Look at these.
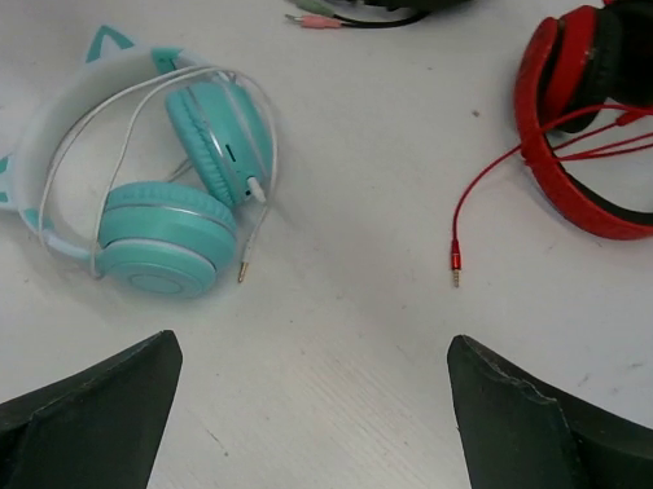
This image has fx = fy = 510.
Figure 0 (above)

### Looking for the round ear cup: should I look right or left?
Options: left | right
left

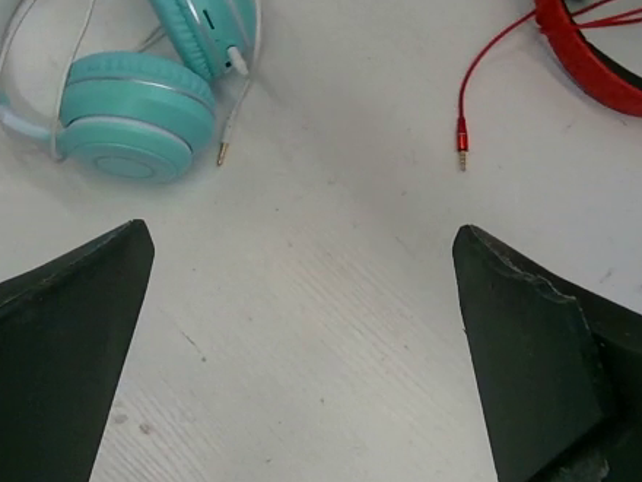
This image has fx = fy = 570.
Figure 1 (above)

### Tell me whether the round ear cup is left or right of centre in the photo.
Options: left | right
left

